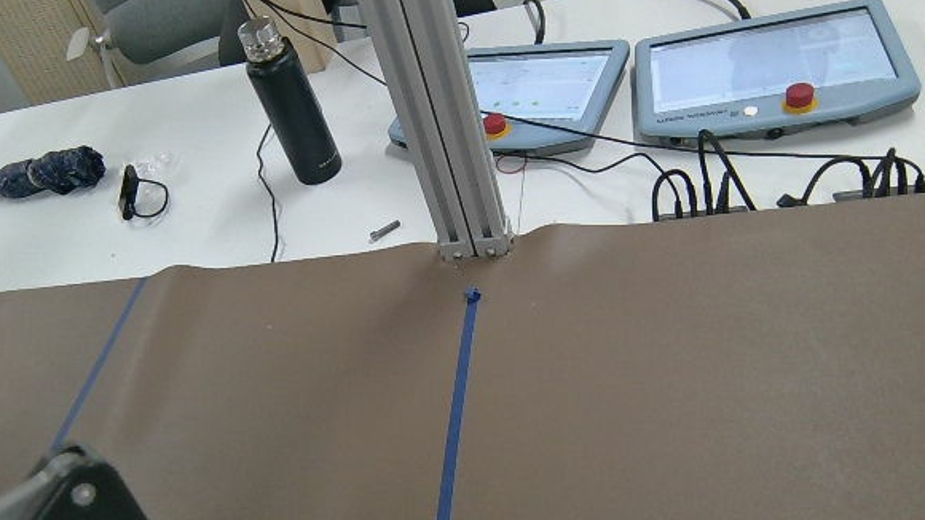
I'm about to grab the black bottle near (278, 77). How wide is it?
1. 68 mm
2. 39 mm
1
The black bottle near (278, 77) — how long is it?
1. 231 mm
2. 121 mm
1
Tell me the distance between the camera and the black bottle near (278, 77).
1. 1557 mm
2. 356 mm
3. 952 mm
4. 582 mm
3
